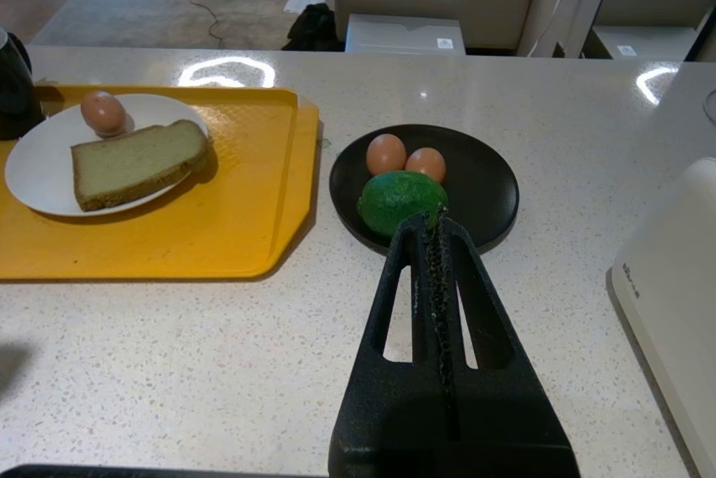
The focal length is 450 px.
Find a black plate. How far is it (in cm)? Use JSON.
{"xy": [482, 182], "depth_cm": 49.8}
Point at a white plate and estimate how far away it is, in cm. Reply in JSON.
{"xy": [38, 161], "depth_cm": 47.2}
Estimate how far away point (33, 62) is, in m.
0.616
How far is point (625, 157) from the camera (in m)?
0.555
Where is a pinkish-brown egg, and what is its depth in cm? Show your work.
Location: (103, 112)
Edges: (93, 92), (114, 135)
Span in the image = √((114 - 93)² + (135 - 92)²) = 48 px
Physical span ≈ 5.1 cm
Distance = focal length · physical span / span in the image = 450 · 5.1 / 48 = 47.8 cm
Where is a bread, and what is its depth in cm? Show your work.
Location: (128, 165)
Edges: (74, 181), (207, 147)
Span in the image = √((207 - 74)² + (181 - 147)²) = 137 px
Physical span ≈ 13.2 cm
Distance = focal length · physical span / span in the image = 450 · 13.2 / 137 = 43.4 cm
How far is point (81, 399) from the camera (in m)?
0.341
